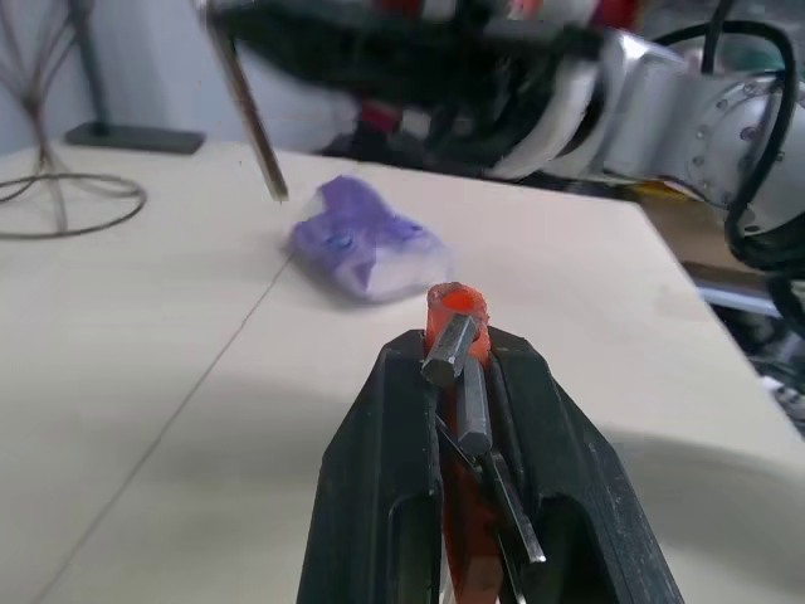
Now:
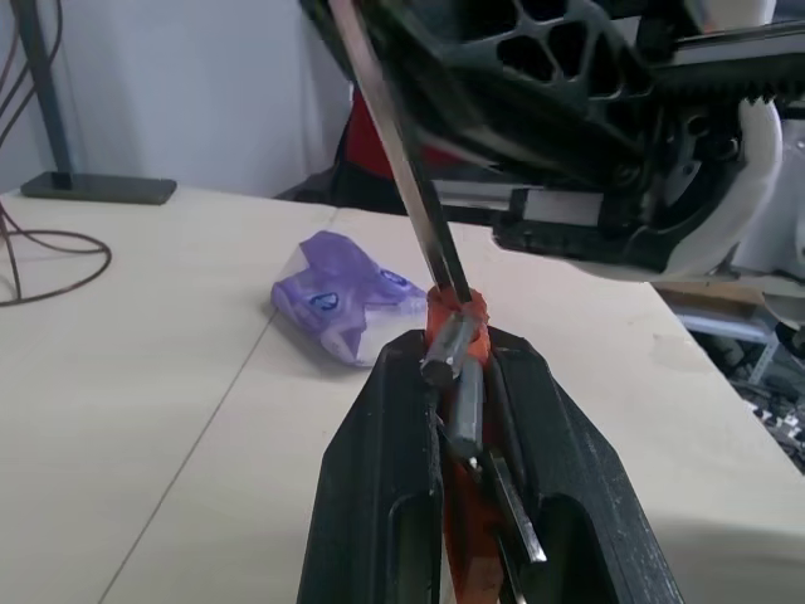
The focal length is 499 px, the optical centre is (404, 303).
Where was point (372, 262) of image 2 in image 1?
[385, 206]
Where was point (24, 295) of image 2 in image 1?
[68, 229]
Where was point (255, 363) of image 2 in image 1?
[274, 294]
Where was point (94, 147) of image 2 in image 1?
[131, 101]
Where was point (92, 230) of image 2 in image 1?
[129, 175]
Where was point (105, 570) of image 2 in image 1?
[137, 451]
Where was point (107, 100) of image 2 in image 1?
[143, 54]
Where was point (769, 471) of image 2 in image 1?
[753, 412]
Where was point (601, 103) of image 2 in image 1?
moved
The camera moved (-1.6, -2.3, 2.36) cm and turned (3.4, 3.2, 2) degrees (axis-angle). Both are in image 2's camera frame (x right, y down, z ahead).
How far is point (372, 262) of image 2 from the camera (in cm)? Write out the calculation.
Match in image 1: (385, 206)
Lens distortion: small
Without the rotation = (385, 206) rotated by (-3.4, -3.2, -2) degrees = (354, 237)
Parallax in y = 237 - 262 = -25 px
Pixels from centre = 237 - 303 = -66 px
Depth = (focal length * move down - pixels from centre * move ahead) / parallax = (499 * (-2.3) - (-66) * 2.36) / (-25) = (-1147.7 - (-155.76)) / (-25) = -991.94 / (-25) = 39.7 cm
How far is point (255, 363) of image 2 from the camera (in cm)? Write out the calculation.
Match in image 1: (274, 294)
Lens distortion: small
Without the rotation = (274, 294) rotated by (-3.4, -3.2, -2) degrees = (244, 329)
Parallax in y = 329 - 363 = -34 px
Pixels from centre = 329 - 303 = 26 px
Depth = (focal length * move down - pixels from centre * move ahead) / parallax = (499 * (-2.3) - 26 * 2.36) / (-34) = (-1147.7 - 61.36) / (-34) = -1209.06 / (-34) = 35.6 cm
